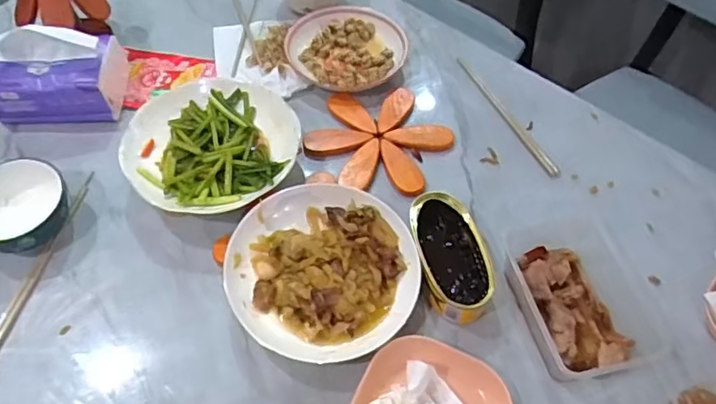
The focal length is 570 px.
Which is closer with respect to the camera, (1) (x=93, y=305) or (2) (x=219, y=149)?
(1) (x=93, y=305)

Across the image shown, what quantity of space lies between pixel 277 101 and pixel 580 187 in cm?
40.1

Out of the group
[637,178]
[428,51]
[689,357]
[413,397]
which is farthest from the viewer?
[428,51]

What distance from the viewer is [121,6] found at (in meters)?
0.936

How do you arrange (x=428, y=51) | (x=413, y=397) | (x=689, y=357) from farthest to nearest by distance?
(x=428, y=51) > (x=689, y=357) > (x=413, y=397)

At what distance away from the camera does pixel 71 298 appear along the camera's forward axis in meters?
0.620

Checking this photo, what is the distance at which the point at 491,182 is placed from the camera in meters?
0.741

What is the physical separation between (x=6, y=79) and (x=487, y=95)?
0.626 metres

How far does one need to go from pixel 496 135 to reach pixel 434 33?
0.246m

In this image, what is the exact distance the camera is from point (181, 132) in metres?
0.714

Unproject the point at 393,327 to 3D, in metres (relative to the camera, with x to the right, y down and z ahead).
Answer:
(0.036, 0.126, 0.580)

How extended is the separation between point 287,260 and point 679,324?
434 millimetres

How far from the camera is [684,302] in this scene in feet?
2.126

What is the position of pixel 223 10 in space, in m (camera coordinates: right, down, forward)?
(-0.220, -0.312, 0.936)

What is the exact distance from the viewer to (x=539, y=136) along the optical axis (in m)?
0.799

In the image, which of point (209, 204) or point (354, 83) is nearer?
point (209, 204)

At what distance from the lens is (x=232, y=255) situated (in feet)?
2.004

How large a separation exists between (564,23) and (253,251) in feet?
4.326

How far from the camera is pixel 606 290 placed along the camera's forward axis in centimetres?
63.8

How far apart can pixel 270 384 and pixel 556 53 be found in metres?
1.410

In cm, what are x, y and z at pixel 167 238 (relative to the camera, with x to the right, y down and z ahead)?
(-22.2, 4.3, 66.8)

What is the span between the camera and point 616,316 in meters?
0.631

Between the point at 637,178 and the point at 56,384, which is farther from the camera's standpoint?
the point at 637,178
